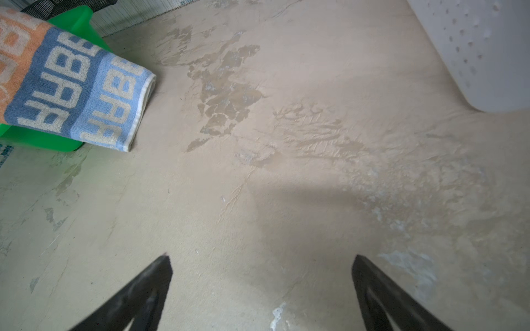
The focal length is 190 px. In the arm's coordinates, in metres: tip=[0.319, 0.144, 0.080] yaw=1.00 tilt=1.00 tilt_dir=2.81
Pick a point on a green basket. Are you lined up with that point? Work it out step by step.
Green basket: at (50, 143)
Where the gripper would land, going straight down: (289, 268)
Gap right in the image: about -0.370 m
Gap up in the image: about 0.173 m
Image right, in the arm's axes = (cos(yaw), sin(yaw)) = (cos(1.00), sin(1.00)) = (0.540, 0.841)
Image up, in the arm's axes = (-sin(yaw), cos(yaw)) = (-0.841, 0.540)
Move = gap right * image right + gap up * image up = -0.370 * (0.540, 0.841) + 0.173 * (-0.841, 0.540) = (-0.345, -0.218) m
Target = tip + move = (0.319, 0.144) + (-0.345, -0.218) = (-0.026, -0.074) m
Length of the move = sqrt((-0.345)^2 + (-0.218)^2) = 0.408 m
Lined up (within 0.02 m)? 0.408 >= 0.02, so no
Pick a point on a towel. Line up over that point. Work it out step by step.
Towel: at (74, 92)
Where the gripper would land, going straight down: (289, 268)
Gap right in the image: about -0.275 m
Gap up in the image: about 0.211 m
Image right, in the arm's axes = (cos(yaw), sin(yaw)) = (cos(1.00), sin(1.00)) = (0.540, 0.841)
Image up, in the arm's axes = (-sin(yaw), cos(yaw)) = (-0.841, 0.540)
Move = gap right * image right + gap up * image up = -0.275 * (0.540, 0.841) + 0.211 * (-0.841, 0.540) = (-0.326, -0.117) m
Target = tip + move = (0.319, 0.144) + (-0.326, -0.117) = (-0.007, 0.027) m
Length of the move = sqrt((-0.326)^2 + (-0.117)^2) = 0.346 m
Lined up to begin with (within 0.02 m)? 0.346 >= 0.02, so no
